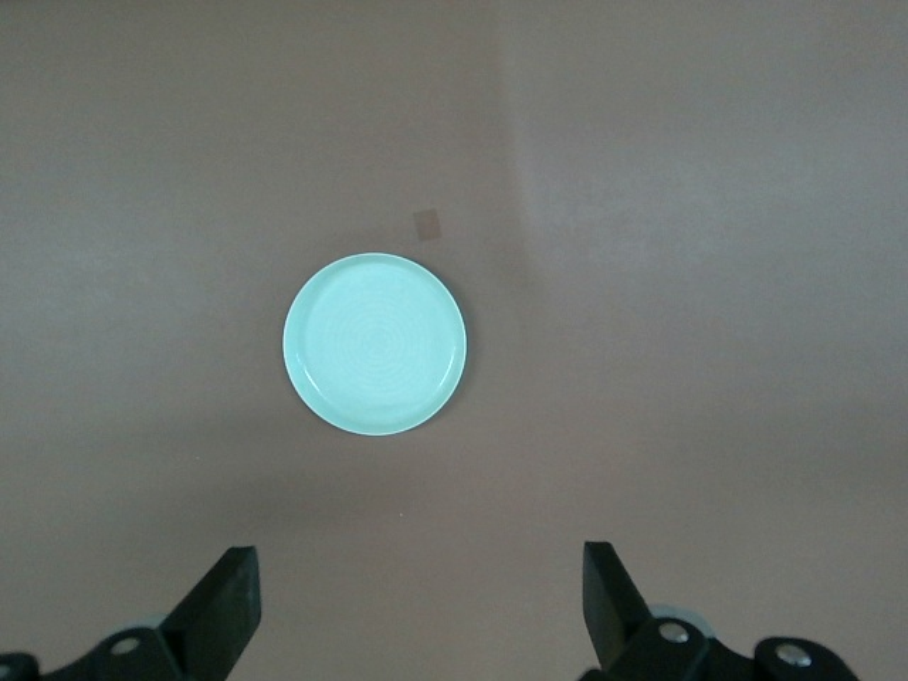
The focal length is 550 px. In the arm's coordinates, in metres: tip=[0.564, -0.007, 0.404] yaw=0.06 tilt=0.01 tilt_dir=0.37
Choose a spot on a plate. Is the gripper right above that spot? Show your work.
Plate: at (373, 329)
Where the gripper would land: (447, 372)
Error right in the picture: about -0.074 m
Error up in the picture: about 0.047 m
Picture right, in the arm's axes = (cos(yaw), sin(yaw)) = (cos(0.06), sin(0.06)) = (0.998, 0.060)
Picture up, in the arm's axes = (-sin(yaw), cos(yaw)) = (-0.060, 0.998)
Move = error right * picture right + error up * picture up = -0.074 * (0.998, 0.060) + 0.047 * (-0.060, 0.998) = (-0.077, 0.042) m
New position = tip + move = (0.564, -0.007) + (-0.077, 0.042) = (0.487, 0.035) m
Distance to move = sqrt((-0.077)^2 + 0.042^2) = 0.088 m
Lined up (within 0.02 m)? 0.088 >= 0.02, so no
